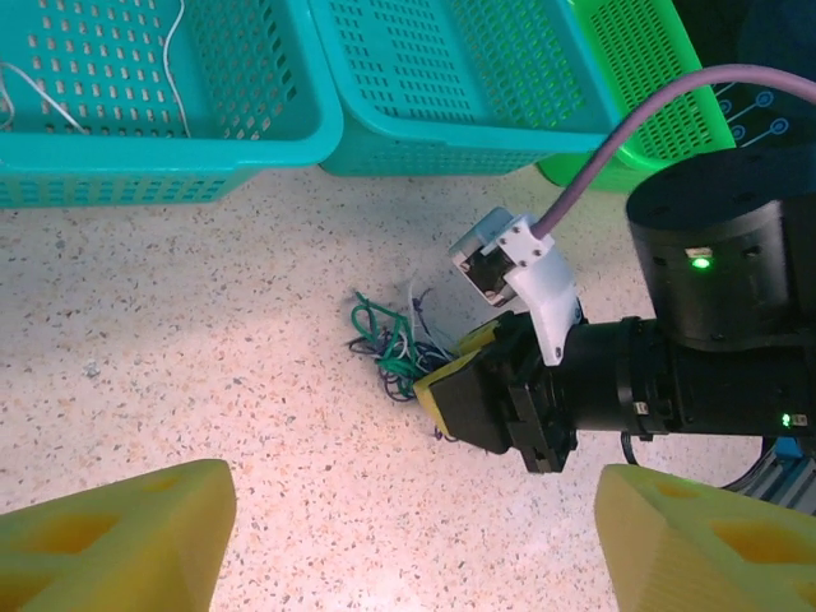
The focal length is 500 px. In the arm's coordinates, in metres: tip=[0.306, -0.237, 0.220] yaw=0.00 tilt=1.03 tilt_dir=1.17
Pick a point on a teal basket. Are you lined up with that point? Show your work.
Teal basket: at (247, 63)
Going straight down, the gripper lands at: (200, 515)
Gap right in the image ≈ -0.028 m, after correcting for the viewing angle (in raw pixels, the point is right of the landing spot)
Gap up in the image ≈ 0.245 m
Image right, in the arm's axes = (cos(yaw), sin(yaw)) = (cos(0.00), sin(0.00)) = (1.000, 0.000)
Image up, in the arm's axes = (-sin(yaw), cos(yaw)) = (0.000, 1.000)
Move = gap right × image right + gap up × image up = -0.028 × (1.000, 0.000) + 0.245 × (0.000, 1.000) = (-0.028, 0.245) m
Target = tip + move = (0.306, -0.237) + (-0.028, 0.245) = (0.278, 0.008) m
Length of the move = √((-0.028)² + 0.245²) = 0.247 m
Lined up (within 0.02 m)? 0.247 ≥ 0.02, so no
